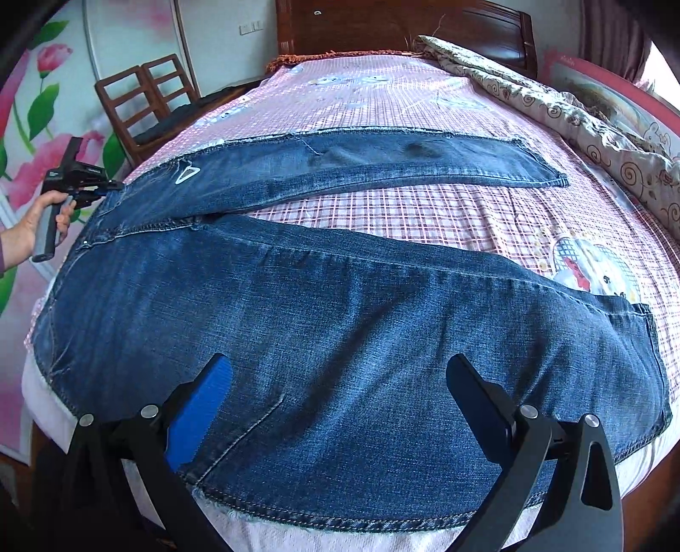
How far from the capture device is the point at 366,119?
408 mm

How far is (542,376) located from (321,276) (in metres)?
0.167

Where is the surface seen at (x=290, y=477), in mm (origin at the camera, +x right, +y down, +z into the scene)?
(-27, 104, 112)

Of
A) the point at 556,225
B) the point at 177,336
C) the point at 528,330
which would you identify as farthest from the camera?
the point at 556,225

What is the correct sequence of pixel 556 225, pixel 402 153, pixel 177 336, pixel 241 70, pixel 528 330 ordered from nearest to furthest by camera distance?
1. pixel 528 330
2. pixel 177 336
3. pixel 556 225
4. pixel 402 153
5. pixel 241 70

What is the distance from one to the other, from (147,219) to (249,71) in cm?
192.6

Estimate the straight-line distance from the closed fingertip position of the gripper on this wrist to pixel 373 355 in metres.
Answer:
0.028

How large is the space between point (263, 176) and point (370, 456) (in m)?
0.282

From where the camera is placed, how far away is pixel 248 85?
1.166 m

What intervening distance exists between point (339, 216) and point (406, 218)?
61 mm

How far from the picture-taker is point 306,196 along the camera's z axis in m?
0.252

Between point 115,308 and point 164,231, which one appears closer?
point 115,308

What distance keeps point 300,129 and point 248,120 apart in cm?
20.6

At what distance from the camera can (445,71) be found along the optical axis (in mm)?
791

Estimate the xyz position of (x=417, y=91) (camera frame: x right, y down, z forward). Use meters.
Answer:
(0.219, -0.555, 0.578)

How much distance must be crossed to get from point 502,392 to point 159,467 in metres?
0.108

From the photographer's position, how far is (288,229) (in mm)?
224

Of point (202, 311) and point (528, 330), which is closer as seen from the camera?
point (528, 330)

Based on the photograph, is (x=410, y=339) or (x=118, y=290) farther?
(x=118, y=290)

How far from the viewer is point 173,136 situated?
766mm

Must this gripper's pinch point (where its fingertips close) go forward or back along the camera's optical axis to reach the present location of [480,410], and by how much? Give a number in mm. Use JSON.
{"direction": "back", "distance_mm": 54}

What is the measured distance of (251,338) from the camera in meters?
0.164

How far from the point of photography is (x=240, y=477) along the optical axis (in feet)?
0.363

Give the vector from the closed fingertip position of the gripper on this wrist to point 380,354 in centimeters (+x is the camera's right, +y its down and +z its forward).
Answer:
(2.2, 0.5, 2.0)

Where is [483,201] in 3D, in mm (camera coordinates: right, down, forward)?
(151, -88, 237)

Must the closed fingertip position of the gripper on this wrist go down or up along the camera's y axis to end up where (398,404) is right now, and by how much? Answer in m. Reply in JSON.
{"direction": "down", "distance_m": 0.030}

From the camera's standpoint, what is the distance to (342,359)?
5.92 inches
